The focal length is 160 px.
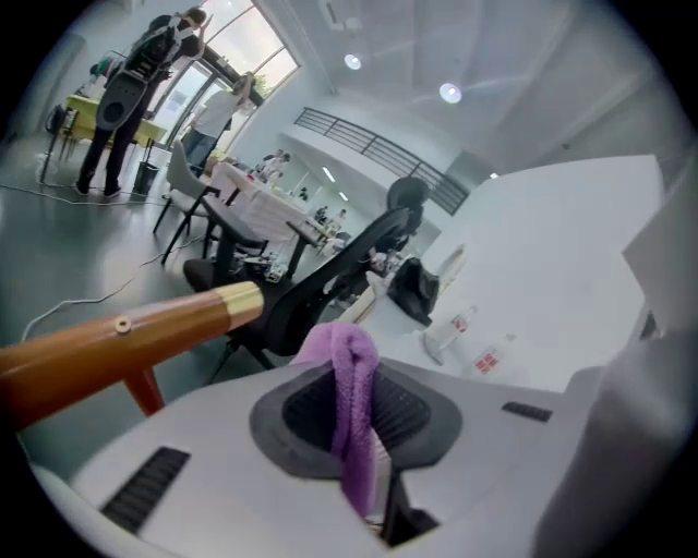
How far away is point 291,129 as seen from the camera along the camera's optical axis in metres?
3.66

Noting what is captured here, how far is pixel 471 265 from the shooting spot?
122.1 centimetres

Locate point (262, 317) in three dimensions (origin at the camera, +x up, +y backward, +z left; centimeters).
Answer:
(-13.9, -50.7, 29.6)

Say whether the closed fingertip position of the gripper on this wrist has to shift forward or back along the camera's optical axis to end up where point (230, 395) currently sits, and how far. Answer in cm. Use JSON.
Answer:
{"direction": "back", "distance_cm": 5.8}

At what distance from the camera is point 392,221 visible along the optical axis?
0.37m

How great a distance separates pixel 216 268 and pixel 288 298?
23.0 cm

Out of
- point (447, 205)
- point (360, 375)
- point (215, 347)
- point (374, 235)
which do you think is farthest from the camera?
point (447, 205)

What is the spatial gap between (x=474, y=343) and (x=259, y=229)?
160.1 centimetres

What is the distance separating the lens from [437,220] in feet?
10.72

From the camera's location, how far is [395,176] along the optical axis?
11.060ft

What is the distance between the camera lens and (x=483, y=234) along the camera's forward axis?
1.34 m

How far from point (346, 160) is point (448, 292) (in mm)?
3859

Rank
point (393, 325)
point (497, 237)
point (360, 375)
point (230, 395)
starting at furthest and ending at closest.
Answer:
point (497, 237), point (393, 325), point (360, 375), point (230, 395)

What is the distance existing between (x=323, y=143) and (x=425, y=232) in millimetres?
3518

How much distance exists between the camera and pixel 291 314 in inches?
19.01

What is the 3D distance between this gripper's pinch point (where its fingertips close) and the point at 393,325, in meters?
0.40

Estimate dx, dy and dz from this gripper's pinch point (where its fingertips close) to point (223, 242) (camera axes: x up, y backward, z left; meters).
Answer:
(0.148, -0.267, 0.354)

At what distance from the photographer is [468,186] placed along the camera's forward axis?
10.450 feet

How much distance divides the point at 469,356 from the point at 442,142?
4.78m

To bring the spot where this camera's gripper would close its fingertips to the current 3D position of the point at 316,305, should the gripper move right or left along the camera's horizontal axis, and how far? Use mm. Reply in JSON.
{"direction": "left", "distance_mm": 123}

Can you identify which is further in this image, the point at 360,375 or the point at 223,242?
the point at 223,242

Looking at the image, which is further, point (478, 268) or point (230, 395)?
point (478, 268)

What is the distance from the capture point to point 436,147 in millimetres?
3108

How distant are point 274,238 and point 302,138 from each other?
165.46 inches

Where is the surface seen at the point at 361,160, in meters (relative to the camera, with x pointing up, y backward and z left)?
(2.817, -3.460, -0.285)

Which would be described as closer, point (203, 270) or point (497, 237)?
point (203, 270)

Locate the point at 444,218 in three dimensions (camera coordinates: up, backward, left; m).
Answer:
(1.307, -3.236, -2.110)
